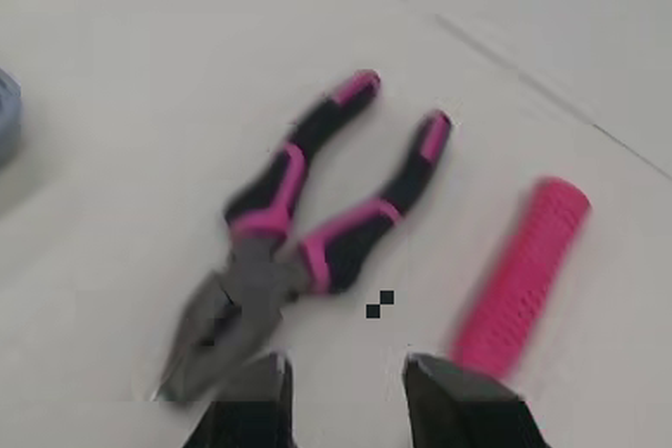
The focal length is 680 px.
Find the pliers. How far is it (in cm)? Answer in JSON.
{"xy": [234, 310], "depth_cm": 19.5}
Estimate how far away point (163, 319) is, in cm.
20.2
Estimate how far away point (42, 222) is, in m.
0.21
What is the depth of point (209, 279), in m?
0.20
